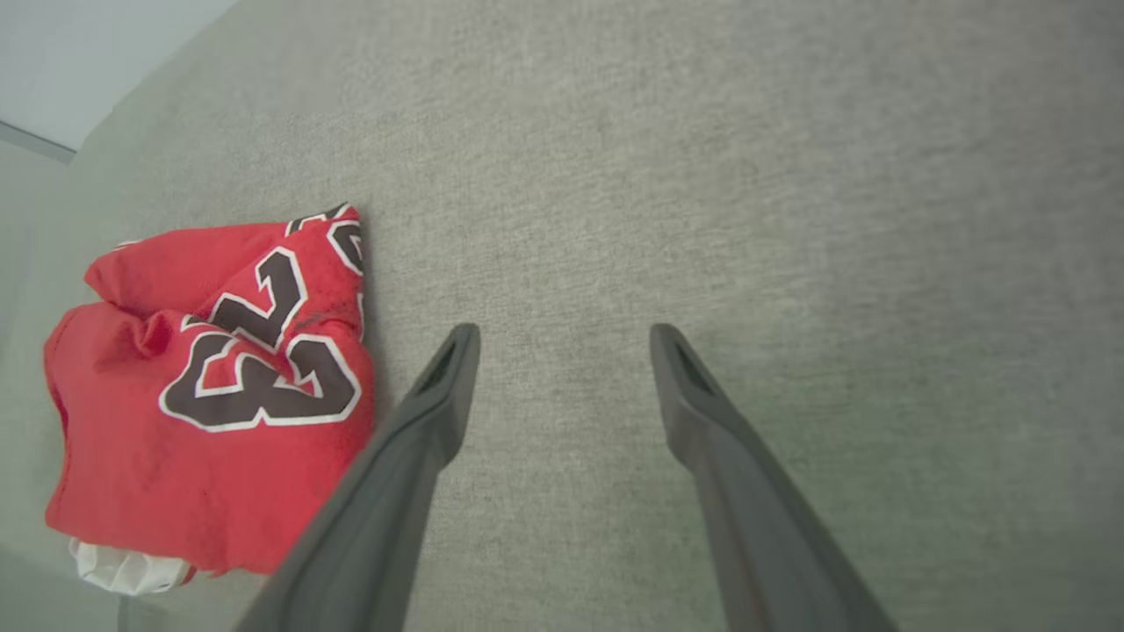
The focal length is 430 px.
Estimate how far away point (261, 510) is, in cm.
16.0
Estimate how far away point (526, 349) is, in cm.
15.3
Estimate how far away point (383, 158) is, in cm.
19.8
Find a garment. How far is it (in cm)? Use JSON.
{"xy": [208, 367], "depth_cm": 16.4}
